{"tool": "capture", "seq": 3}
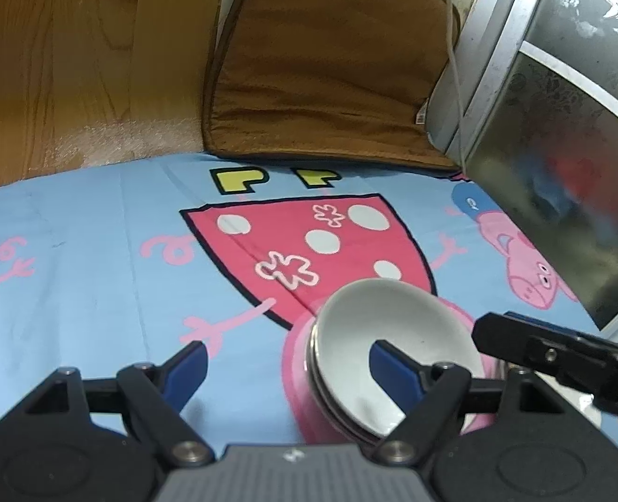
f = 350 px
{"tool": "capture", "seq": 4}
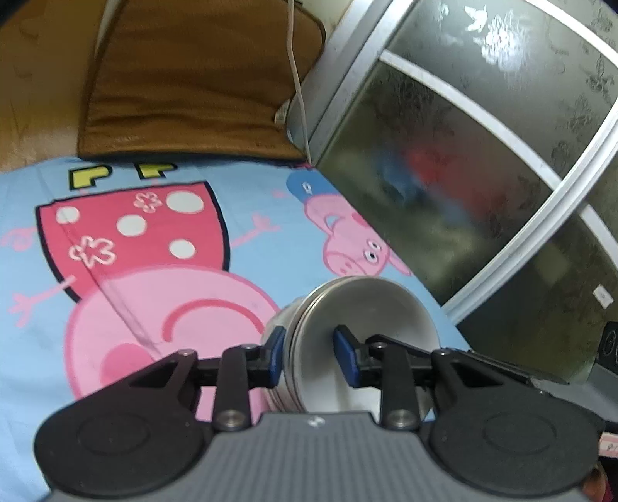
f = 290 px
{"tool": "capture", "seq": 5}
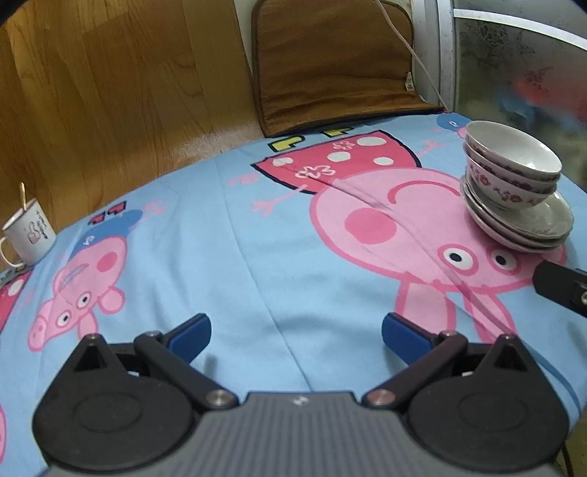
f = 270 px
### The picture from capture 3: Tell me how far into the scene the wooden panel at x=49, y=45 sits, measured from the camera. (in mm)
From the look of it, the wooden panel at x=49, y=45 is 232 mm from the camera.

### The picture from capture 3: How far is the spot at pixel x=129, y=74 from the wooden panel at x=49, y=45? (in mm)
Straight-line distance, the spot at pixel x=129, y=74 to the wooden panel at x=49, y=45: 101 mm.

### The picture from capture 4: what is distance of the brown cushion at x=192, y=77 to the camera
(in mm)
Along the camera's viewing axis, the brown cushion at x=192, y=77 is 332 mm out.

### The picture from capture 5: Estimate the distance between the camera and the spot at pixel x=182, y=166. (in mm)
The range from the camera to the spot at pixel x=182, y=166 is 429 mm.

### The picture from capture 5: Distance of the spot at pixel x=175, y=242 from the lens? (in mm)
The distance from the camera to the spot at pixel x=175, y=242 is 250 mm.

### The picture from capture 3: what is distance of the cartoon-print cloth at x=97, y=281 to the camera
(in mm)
From the look of it, the cartoon-print cloth at x=97, y=281 is 200 mm from the camera.

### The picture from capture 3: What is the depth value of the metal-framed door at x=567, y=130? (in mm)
The distance between the camera and the metal-framed door at x=567, y=130 comes out to 425 mm.

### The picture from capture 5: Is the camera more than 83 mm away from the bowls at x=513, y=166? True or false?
true

